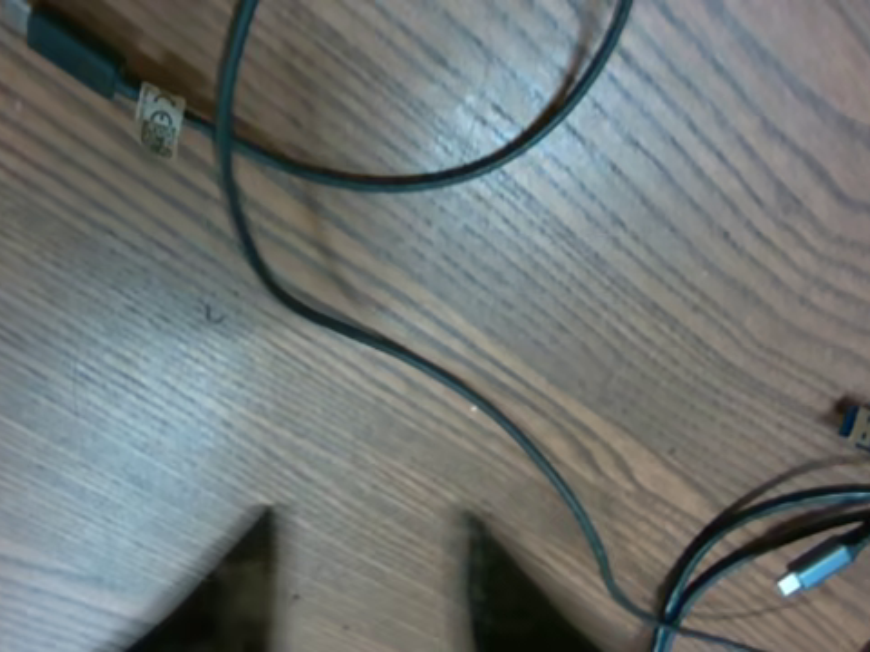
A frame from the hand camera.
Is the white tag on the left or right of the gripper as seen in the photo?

Left, judging by the image.

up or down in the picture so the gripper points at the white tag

Looks like up.

